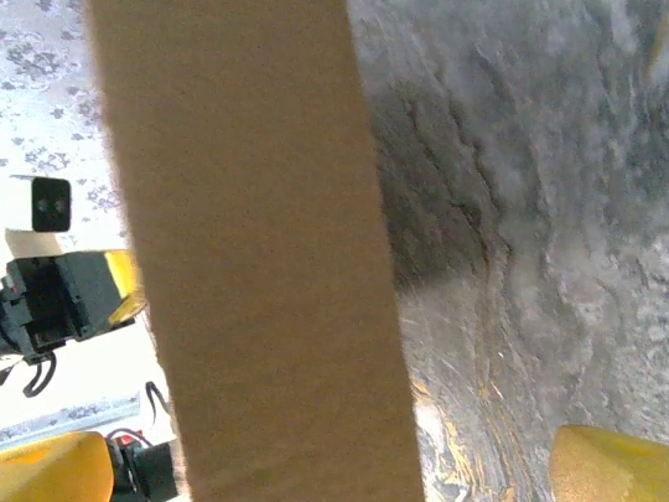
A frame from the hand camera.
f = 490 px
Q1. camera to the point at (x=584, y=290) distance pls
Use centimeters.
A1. 14

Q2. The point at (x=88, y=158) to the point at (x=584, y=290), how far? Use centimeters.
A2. 62

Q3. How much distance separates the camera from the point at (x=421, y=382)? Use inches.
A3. 8

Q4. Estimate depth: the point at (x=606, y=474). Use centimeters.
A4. 8

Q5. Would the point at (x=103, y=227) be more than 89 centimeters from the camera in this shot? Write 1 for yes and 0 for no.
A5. 0

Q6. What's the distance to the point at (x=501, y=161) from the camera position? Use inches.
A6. 6

